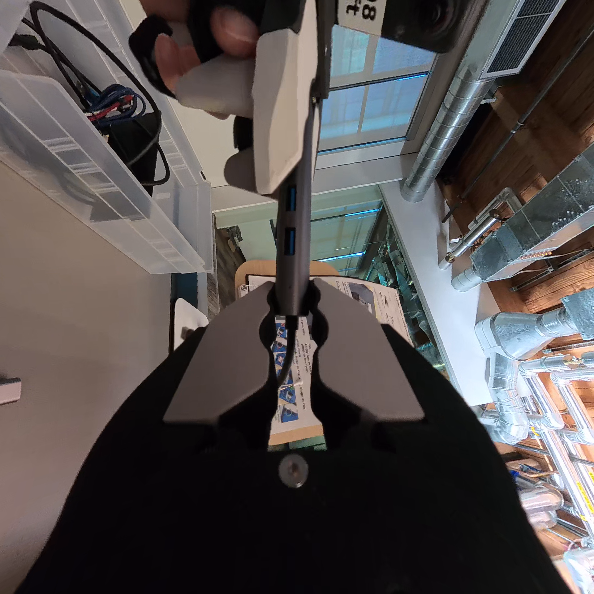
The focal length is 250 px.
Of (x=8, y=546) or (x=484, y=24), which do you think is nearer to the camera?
(x=8, y=546)

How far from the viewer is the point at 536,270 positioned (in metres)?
2.50

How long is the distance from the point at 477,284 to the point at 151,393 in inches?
126.54

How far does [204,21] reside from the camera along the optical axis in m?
0.10

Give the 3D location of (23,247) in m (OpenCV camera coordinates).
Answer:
(-0.248, -0.045, 0.226)

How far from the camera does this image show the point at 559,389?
7.015 feet

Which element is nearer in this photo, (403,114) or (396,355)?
(396,355)

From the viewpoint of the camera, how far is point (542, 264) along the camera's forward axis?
7.987 ft

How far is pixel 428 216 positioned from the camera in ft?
10.73

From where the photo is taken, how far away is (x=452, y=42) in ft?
0.47

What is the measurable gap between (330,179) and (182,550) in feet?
12.41

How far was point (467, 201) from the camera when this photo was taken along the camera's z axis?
3341mm

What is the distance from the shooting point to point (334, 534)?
4.2 cm

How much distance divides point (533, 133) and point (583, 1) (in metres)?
0.85

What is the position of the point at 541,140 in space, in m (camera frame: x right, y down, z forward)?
(2.023, -1.291, 2.061)

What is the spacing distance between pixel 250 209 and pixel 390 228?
7.261ft

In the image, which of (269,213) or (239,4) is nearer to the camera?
(239,4)
